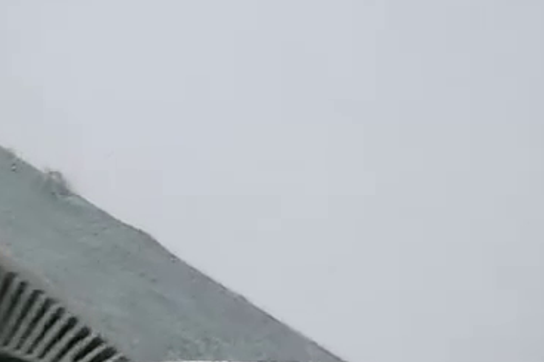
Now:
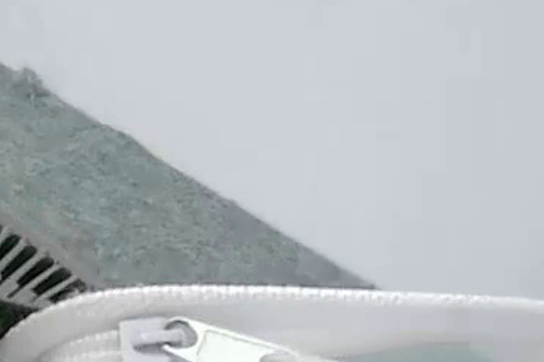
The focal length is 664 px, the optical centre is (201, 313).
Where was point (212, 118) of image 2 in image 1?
[225, 221]
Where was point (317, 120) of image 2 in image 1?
[322, 226]
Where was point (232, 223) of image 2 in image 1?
[242, 318]
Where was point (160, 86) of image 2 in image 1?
[178, 191]
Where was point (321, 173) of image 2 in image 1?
[326, 274]
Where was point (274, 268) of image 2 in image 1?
[281, 361]
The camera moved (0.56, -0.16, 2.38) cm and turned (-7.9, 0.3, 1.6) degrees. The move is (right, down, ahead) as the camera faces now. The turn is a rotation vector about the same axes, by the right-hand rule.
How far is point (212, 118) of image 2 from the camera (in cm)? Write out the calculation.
Match in image 1: (225, 221)
Lens distortion: small
Corrected for the turn = (225, 221) rotated by (7.9, -0.3, -1.6) degrees = (218, 125)
Disparity in y = 125 - 118 = 7 px, too small to triangulate
Depth by eye ≈ 50.7 cm
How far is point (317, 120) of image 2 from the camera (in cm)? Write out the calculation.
Match in image 1: (322, 226)
Lens distortion: small
Corrected for the turn = (322, 226) rotated by (7.9, -0.3, -1.6) degrees = (318, 127)
Disparity in y = 127 - 120 = 7 px, too small to triangulate
Depth by eye ≈ 46.5 cm
